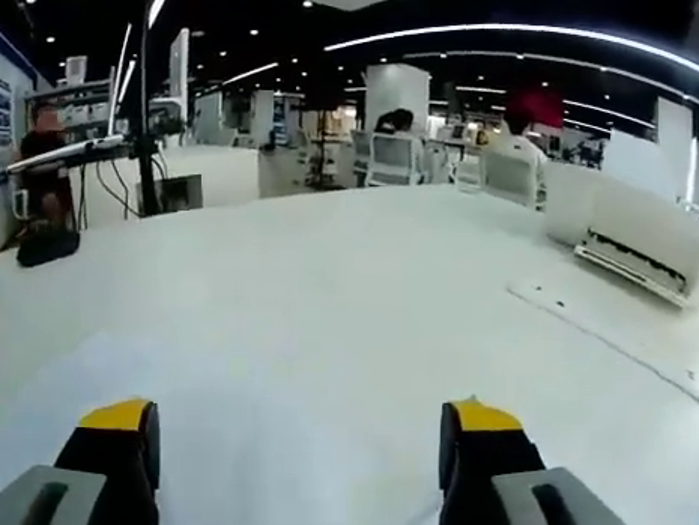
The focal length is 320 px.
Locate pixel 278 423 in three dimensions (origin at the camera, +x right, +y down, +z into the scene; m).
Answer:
(-0.033, 0.081, 0.141)

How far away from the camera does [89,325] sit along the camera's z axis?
0.585ft

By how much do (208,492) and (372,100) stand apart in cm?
610.4

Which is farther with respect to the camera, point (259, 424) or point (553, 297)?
point (553, 297)

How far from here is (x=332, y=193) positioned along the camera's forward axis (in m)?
0.651

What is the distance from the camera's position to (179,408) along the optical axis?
0.136 meters

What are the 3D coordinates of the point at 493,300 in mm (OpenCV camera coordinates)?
(141, 35, 284)

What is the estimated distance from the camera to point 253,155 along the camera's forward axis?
1830 mm

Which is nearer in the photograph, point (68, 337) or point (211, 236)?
point (68, 337)

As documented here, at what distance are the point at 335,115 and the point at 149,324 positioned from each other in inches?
204.00

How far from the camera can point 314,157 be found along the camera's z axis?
4684mm

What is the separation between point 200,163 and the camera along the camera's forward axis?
1672mm

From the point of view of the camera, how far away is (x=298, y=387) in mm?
166

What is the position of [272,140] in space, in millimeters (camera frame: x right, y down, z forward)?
(-1220, -2030, 4866)

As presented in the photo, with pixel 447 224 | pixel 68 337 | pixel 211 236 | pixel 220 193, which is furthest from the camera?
pixel 220 193

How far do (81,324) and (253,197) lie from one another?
1874 millimetres

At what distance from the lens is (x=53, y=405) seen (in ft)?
0.347

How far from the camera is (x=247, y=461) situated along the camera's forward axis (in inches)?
4.61

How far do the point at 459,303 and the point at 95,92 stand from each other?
5.206 metres

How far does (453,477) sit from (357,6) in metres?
4.024

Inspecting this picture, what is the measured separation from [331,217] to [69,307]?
379mm

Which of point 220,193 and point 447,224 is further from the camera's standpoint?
point 220,193

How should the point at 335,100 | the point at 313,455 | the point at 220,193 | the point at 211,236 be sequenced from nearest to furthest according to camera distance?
the point at 313,455, the point at 211,236, the point at 220,193, the point at 335,100
